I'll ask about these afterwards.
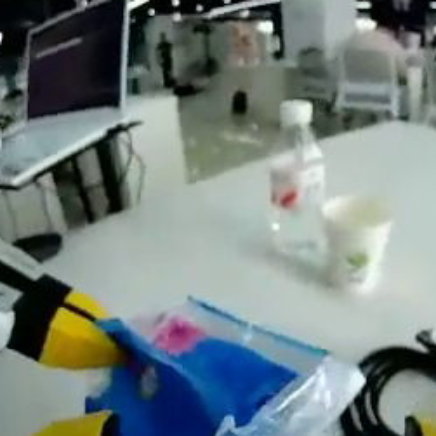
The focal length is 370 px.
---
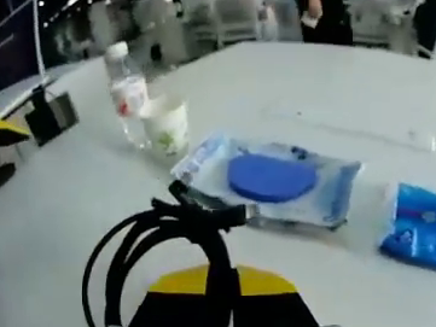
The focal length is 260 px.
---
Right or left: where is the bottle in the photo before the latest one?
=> right
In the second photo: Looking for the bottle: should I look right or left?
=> left
